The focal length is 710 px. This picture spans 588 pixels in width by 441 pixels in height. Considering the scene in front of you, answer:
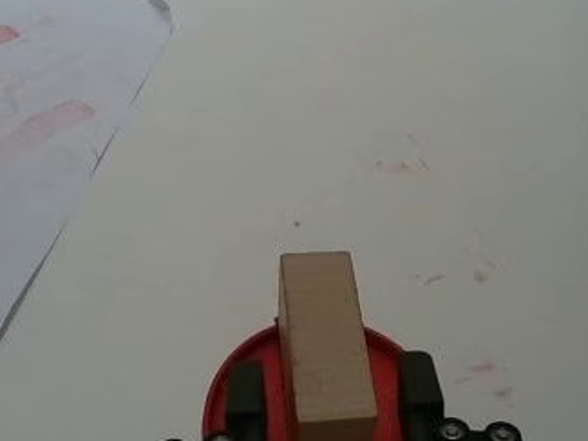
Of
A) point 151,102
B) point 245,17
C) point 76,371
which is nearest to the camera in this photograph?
point 76,371

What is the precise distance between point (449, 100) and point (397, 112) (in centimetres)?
2.4

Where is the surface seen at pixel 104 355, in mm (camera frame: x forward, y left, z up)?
(212, 56, -39)

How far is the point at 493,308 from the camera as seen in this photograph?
23.5cm

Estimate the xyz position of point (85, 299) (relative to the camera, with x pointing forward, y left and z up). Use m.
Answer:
(0.222, 0.064, -0.024)

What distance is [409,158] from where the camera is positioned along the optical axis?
26.9cm

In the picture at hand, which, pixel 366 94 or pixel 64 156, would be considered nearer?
pixel 64 156

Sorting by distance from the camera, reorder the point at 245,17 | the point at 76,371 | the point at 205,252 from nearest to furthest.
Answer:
the point at 76,371 < the point at 205,252 < the point at 245,17

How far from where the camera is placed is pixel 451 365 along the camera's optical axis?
22.1cm

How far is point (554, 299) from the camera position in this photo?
0.24 meters

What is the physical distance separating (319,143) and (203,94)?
5.0 centimetres

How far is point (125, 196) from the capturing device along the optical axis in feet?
0.81

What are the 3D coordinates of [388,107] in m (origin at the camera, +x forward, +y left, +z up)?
(0.282, -0.038, 0.045)

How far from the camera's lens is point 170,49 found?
28.9 cm

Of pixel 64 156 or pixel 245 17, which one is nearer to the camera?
pixel 64 156

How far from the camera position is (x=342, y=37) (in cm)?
30.1

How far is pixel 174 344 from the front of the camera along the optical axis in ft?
0.71

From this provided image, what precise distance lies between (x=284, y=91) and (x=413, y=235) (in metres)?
0.08

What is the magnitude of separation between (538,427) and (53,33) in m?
0.23

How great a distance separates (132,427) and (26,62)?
0.507 ft

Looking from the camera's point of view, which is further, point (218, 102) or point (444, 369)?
point (218, 102)

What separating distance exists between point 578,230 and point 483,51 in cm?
9.2

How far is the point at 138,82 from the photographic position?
27.7 centimetres
